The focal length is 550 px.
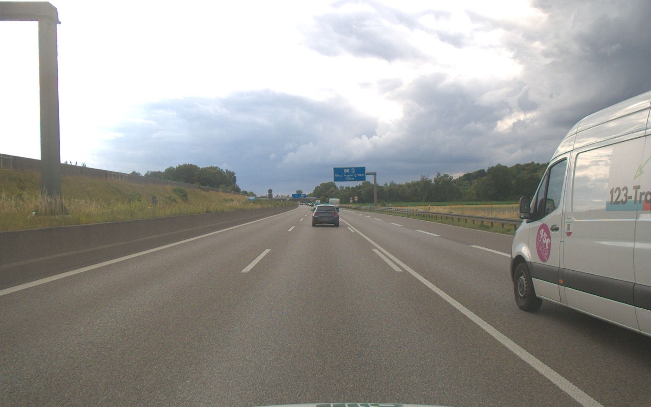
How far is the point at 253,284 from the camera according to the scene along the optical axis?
1037 centimetres

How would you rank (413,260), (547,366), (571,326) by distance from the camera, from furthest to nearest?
(413,260) > (571,326) > (547,366)

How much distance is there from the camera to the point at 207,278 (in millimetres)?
10987

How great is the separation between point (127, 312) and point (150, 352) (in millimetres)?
2286

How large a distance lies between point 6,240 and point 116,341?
600cm

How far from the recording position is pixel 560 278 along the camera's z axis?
691 centimetres

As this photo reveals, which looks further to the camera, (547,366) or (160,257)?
(160,257)

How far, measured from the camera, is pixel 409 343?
5.96 metres

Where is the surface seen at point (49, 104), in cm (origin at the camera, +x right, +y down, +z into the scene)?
(-845, -273, 1645)

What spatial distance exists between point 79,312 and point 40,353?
6.80 ft

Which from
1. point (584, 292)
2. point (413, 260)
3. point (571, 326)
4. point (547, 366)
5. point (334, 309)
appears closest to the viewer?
point (547, 366)

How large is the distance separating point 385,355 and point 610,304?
2441mm

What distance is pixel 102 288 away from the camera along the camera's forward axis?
31.9ft

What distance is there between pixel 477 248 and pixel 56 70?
48.4ft

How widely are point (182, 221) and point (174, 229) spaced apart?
152 cm

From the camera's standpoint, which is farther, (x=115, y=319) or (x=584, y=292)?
(x=115, y=319)

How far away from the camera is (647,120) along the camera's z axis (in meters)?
5.37

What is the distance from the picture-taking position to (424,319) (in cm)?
730

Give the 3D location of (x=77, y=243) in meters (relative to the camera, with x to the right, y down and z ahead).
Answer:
(-6.34, 1.02, 13.69)

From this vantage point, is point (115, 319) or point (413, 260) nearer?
point (115, 319)

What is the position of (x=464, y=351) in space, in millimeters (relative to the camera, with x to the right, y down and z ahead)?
(1384, 1494, 5674)

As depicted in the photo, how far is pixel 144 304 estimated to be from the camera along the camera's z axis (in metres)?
8.27

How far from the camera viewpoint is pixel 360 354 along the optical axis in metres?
5.75
